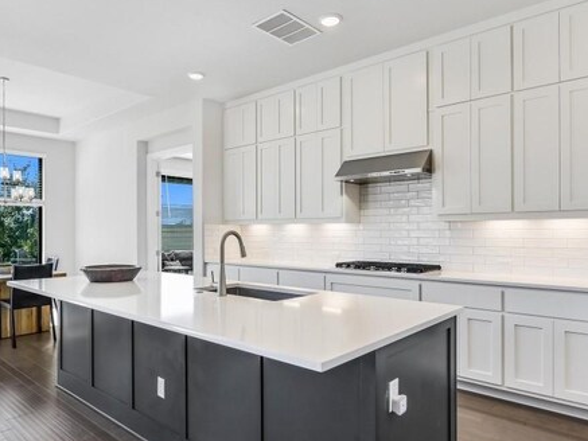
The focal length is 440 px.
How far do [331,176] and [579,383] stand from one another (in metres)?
2.68

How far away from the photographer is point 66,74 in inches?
191

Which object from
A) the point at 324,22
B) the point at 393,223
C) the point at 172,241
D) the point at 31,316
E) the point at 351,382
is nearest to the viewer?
the point at 351,382

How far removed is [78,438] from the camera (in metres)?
2.64

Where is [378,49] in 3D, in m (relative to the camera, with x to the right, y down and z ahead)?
(0.76, -1.55, 4.06)

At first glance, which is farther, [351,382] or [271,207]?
[271,207]

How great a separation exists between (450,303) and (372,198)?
59.7 inches

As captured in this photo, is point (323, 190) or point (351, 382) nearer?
point (351, 382)

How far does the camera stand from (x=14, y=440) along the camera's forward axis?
8.58 feet

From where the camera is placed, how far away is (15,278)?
468 centimetres

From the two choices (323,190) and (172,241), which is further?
(172,241)

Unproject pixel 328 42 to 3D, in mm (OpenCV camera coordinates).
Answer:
(299, -1552, 3907)

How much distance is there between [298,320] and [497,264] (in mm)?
2535

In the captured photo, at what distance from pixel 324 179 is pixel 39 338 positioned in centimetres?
390

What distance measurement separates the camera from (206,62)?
14.1 ft

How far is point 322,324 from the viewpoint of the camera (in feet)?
6.06

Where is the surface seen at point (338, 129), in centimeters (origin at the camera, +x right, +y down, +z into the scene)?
(44, -91, 449)

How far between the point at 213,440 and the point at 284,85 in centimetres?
386

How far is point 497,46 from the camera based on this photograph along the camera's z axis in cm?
350

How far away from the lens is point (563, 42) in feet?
10.5

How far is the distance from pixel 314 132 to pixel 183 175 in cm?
384

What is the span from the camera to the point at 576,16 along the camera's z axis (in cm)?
316

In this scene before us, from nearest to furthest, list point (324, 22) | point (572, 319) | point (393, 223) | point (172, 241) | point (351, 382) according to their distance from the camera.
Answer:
point (351, 382), point (572, 319), point (324, 22), point (393, 223), point (172, 241)
